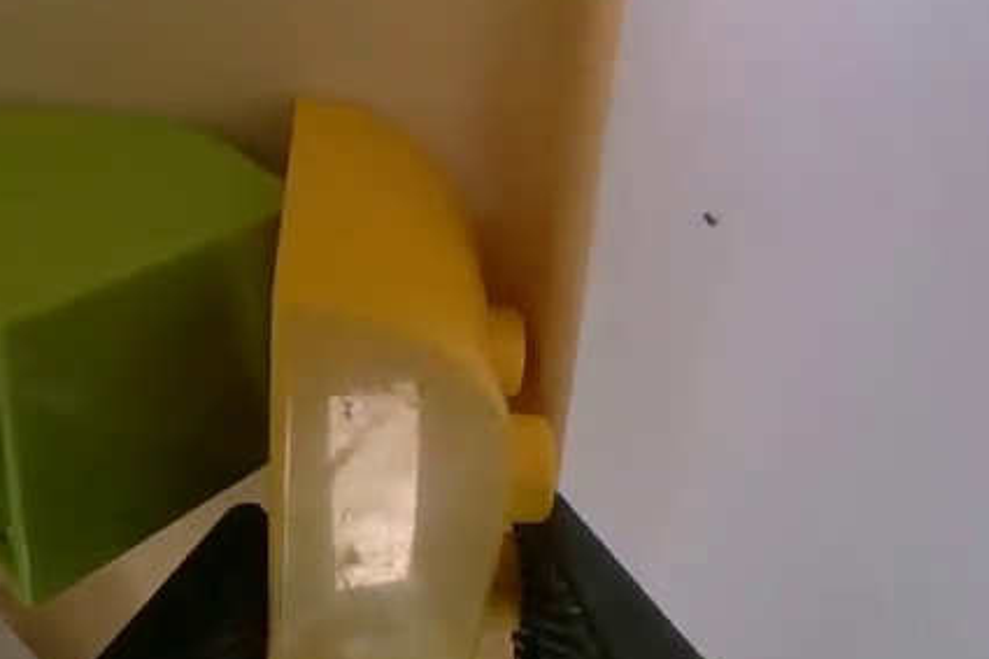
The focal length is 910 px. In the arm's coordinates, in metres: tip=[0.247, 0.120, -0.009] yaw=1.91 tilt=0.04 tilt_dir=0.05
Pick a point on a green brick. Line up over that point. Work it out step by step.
Green brick: at (131, 327)
Going straight down, the gripper lands at: (397, 548)
Offset right in the image ≈ -0.019 m
Offset up in the image ≈ 0.035 m
Image right, in the arm's axes = (cos(yaw), sin(yaw)) = (cos(1.91), sin(1.91)) = (-0.333, 0.943)
Image up, in the arm's axes = (-sin(yaw), cos(yaw)) = (-0.943, -0.333)
Move = offset right × image right + offset up × image up = -0.019 × (-0.333, 0.943) + 0.035 × (-0.943, -0.333) = (-0.027, -0.030) m
Goal = tip + move = (0.247, 0.120) + (-0.027, -0.030) = (0.220, 0.090) m
Distance to move = √((-0.027)² + (-0.030)²) = 0.040 m
Lined up before moving (within 0.02 m)? 0.040 ≥ 0.02, so no
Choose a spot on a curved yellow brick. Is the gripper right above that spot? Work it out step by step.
Curved yellow brick: at (373, 469)
Going straight down, the gripper lands at: (397, 548)
Offset right in the image ≈ -0.001 m
Offset up in the image ≈ 0.027 m
Image right, in the arm's axes = (cos(yaw), sin(yaw)) = (cos(1.91), sin(1.91)) = (-0.333, 0.943)
Image up, in the arm's axes = (-sin(yaw), cos(yaw)) = (-0.943, -0.333)
Move = offset right × image right + offset up × image up = -0.001 × (-0.333, 0.943) + 0.027 × (-0.943, -0.333) = (-0.025, -0.010) m
Goal = tip + move = (0.247, 0.120) + (-0.025, -0.010) = (0.222, 0.110) m
Distance to move = √((-0.025)² + (-0.010)²) = 0.027 m
Lined up (within 0.02 m)? 0.027 ≥ 0.02, so no
